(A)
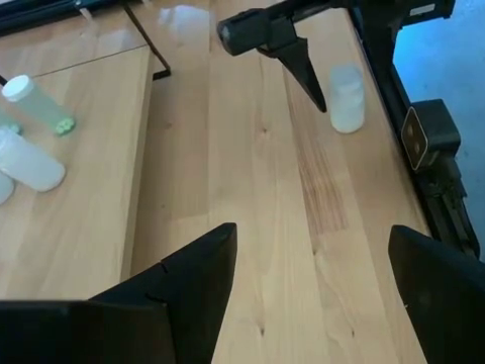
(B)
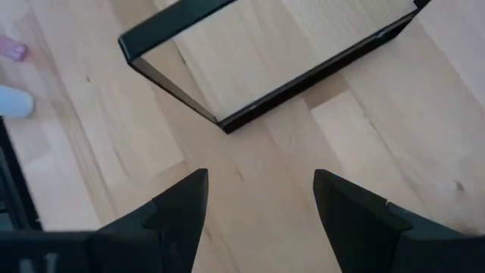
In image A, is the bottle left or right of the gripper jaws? left
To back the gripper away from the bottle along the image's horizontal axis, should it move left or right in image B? right
